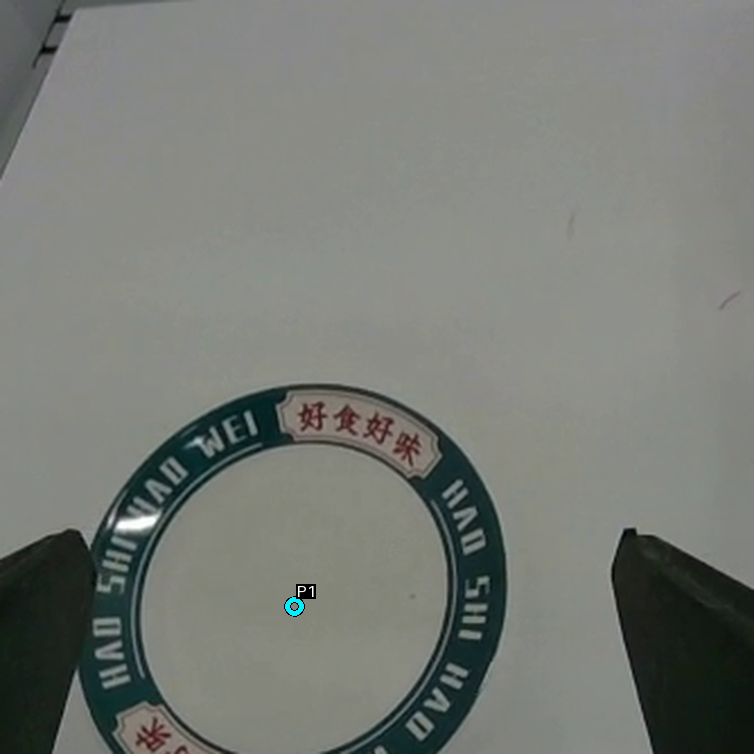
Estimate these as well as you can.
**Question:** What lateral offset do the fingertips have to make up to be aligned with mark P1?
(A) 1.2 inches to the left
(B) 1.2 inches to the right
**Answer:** A

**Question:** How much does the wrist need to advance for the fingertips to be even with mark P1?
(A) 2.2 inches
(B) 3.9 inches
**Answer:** B

